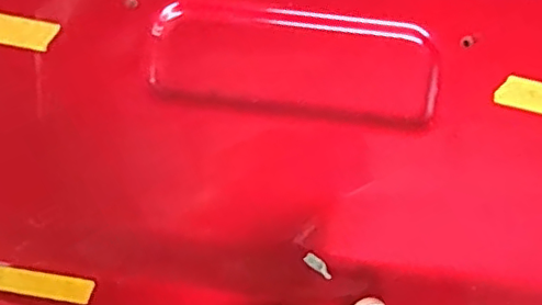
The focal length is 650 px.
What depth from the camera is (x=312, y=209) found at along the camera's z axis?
1.355ft

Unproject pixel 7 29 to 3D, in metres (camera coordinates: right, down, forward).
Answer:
(-0.166, -0.077, 0.424)

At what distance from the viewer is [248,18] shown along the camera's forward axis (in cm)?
41.2

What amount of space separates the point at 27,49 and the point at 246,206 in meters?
0.172

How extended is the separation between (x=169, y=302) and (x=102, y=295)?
0.043m

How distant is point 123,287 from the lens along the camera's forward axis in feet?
1.345

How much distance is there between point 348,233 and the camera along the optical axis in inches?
16.05

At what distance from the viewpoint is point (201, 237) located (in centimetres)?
41.6

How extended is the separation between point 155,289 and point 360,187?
0.480ft

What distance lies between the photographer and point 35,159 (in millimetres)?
431

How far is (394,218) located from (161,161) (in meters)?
0.154

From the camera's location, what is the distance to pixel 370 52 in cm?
40.7

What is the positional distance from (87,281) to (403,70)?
237mm

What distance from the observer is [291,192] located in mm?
416

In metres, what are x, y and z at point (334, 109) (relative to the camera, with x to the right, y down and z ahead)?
(0.040, -0.027, 0.414)

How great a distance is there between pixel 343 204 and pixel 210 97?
109mm

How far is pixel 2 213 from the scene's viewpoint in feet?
1.402

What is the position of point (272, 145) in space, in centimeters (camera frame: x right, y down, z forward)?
(0.1, -0.4, 41.9)
